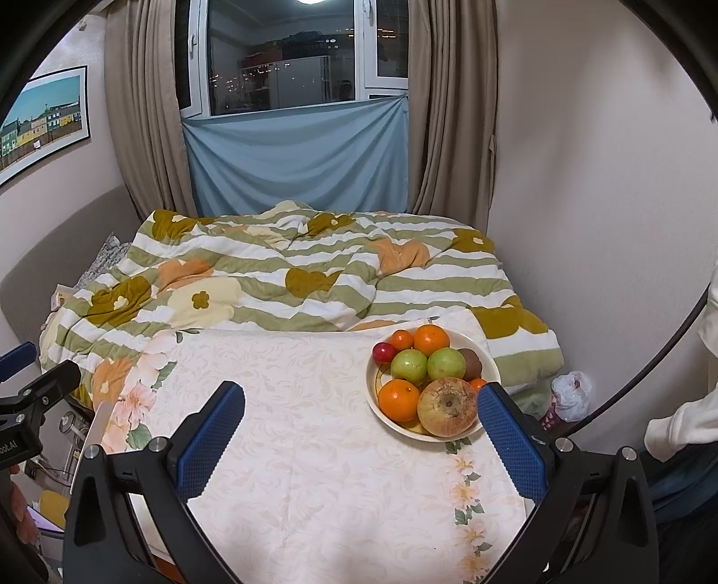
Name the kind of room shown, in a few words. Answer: A bedroom
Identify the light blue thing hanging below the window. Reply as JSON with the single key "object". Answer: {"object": "cloth"}
70 cm: is the kiwi at pixel <472, 362> farther than that from the camera? (Y/N) Answer: N
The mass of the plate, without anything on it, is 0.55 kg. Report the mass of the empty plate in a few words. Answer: 0.55 kg
What's the depth of the large brownish apple at pixel <448, 407> in this frame in cm? Digits only. Answer: 28.1
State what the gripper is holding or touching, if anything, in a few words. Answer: Nothing; the jaws are open and empty
How far is the small red fruit at pixel <382, 351> from me, looking through this camera in cm? Digits only. Answer: 38.9
What's the distance from my viewpoint to the green-striped flowered quilt at pixel <292, 279> in cm? Digits only. Answer: 85.3
